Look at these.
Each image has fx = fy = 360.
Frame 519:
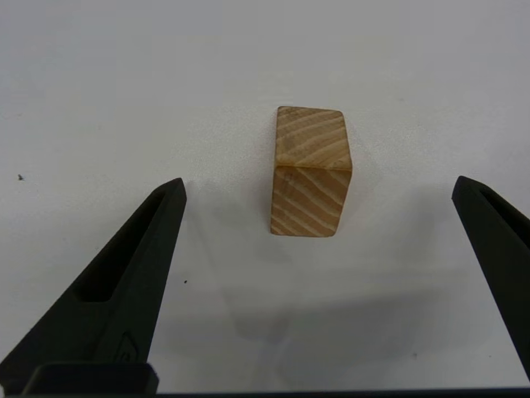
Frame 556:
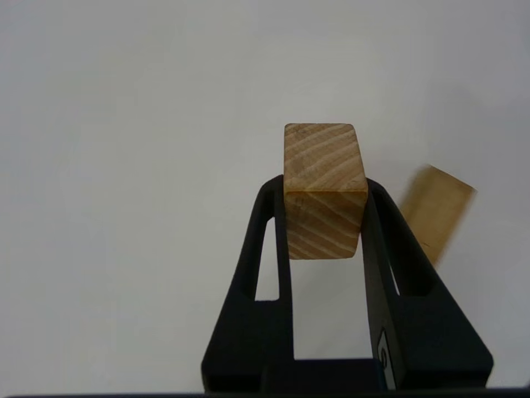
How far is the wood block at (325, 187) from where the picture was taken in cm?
~10 centimetres
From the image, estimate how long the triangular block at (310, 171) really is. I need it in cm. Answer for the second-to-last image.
~5 centimetres
